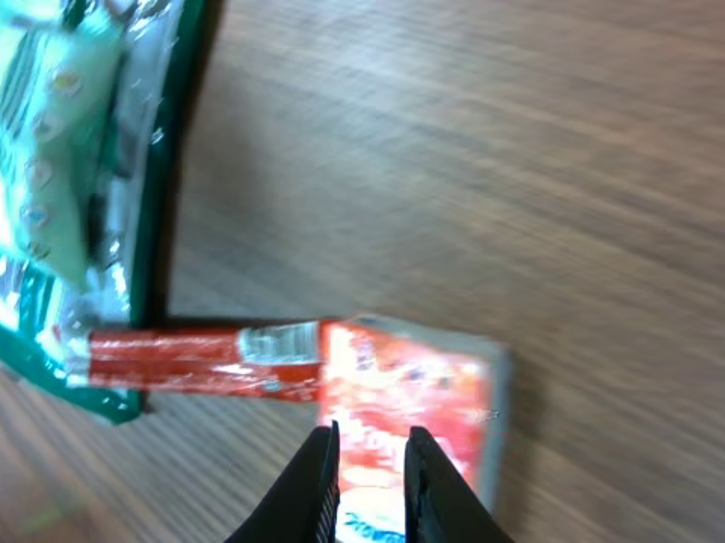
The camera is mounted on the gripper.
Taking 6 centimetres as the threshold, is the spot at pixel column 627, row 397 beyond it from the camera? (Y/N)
Y
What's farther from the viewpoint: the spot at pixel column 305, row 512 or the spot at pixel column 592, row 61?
the spot at pixel column 592, row 61
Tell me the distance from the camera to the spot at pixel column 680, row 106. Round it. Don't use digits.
thirteen centimetres
